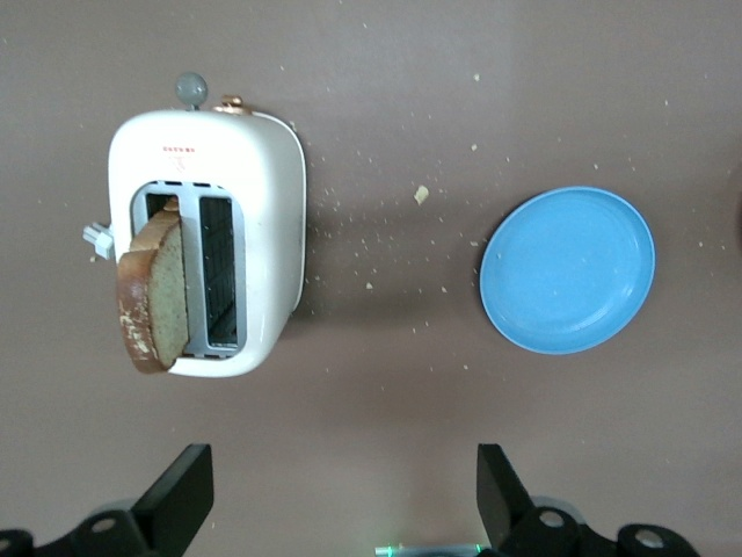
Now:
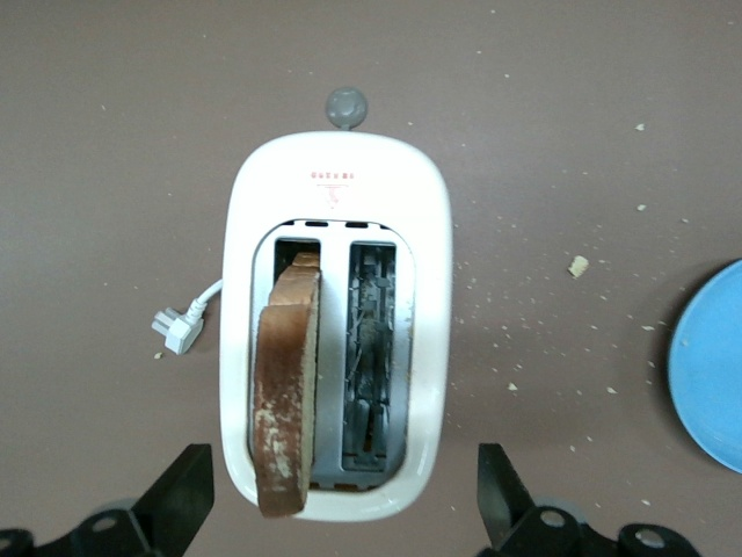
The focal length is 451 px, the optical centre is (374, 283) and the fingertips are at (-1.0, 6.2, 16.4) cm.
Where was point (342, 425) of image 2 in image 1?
[207, 318]
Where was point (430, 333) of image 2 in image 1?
[257, 261]
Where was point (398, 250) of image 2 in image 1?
[232, 202]
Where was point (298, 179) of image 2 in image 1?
[154, 151]
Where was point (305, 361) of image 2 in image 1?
[151, 286]
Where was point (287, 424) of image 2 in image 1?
[140, 323]
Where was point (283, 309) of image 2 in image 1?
[134, 254]
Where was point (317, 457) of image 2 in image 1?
[191, 338]
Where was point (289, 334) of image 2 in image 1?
[136, 272]
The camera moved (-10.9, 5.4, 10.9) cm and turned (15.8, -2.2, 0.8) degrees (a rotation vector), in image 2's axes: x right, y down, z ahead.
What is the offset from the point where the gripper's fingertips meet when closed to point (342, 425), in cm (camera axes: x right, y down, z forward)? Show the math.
Match in image 1: (207, 318)
Lens distortion: small
Corrected for the turn = (207, 318) rotated by (-15.8, 2.2, -0.8) degrees = (218, 450)
Disparity in x = 218 - 342 = -124 px
Pixels from centre = 218 - 374 = -156 px
Depth = (focal length * move right - pixels from centre * move ahead) / disparity = (451 * (-10.9) - (-156) * 10.9) / (-124) = (-4915.9 - (-1700.4)) / (-124) = -3215.5 / (-124) = 25.9 cm
Right of the camera = (x - centre x) * depth / focal length = (342 - 374) * 25.9 / 451 = -1.8 cm
Down from the camera = (y - centre y) * depth / focal length = (425 - 283) * 25.9 / 451 = 8.2 cm
From the fingertips = (right, down, depth) - fingertips = (-1.8, 8.2, 25.9) - (-1.0, 6.2, 16.4) = (-0.8, 2.0, 9.5) cm
Is that point where the fingertips would close? no
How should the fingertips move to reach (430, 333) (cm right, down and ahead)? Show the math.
Match in image 1: (257, 261)
Lens distortion: small
Corrected for the turn = (257, 261) rotated by (-15.8, 2.2, -0.8) degrees = (273, 388)
Disparity in x = 273 - 430 = -157 px
Pixels from centre = 273 - 374 = -101 px
Depth = (focal length * move right - pixels from centre * move ahead) / disparity = (451 * (-10.9) - (-101) * 10.9) / (-157) = (-4915.9 - (-1100.9)) / (-157) = -3815 / (-157) = 24.3 cm
Right of the camera = (x - centre x) * depth / focal length = (430 - 374) * 24.3 / 451 = 3.0 cm
Down from the camera = (y - centre y) * depth / focal length = (333 - 283) * 24.3 / 451 = 2.7 cm
From the fingertips = (right, down, depth) - fingertips = (3.0, 2.7, 24.3) - (-1.0, 6.2, 16.4) = (4.0, -3.5, 7.9) cm
Is that point where the fingertips would close? no
